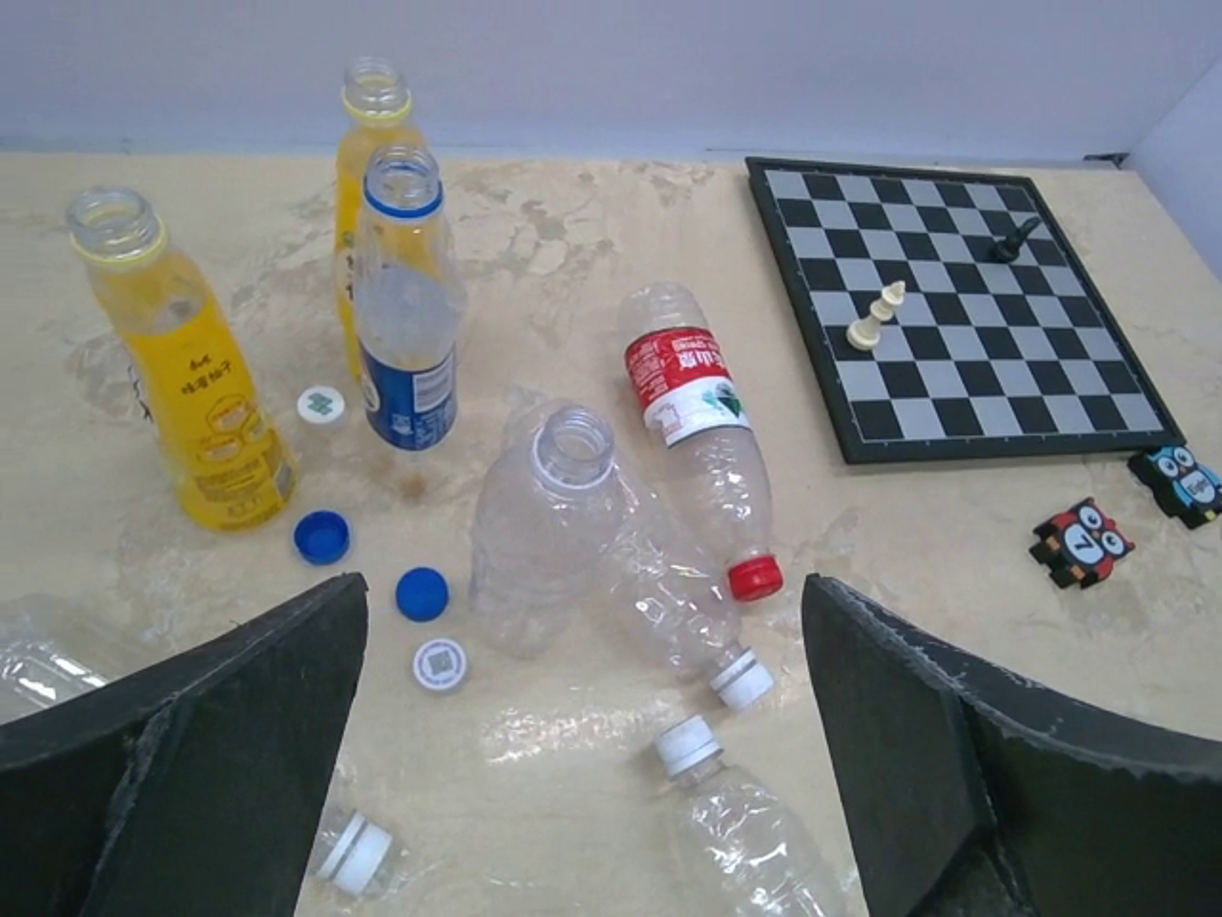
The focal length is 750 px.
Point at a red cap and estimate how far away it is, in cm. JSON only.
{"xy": [758, 575], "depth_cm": 44.4}
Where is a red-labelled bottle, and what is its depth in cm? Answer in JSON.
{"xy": [690, 411], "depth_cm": 47.5}
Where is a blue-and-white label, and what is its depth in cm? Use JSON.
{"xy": [409, 400], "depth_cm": 37.0}
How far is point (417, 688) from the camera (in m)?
0.415
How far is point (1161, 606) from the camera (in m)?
0.549
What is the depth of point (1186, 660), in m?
0.530
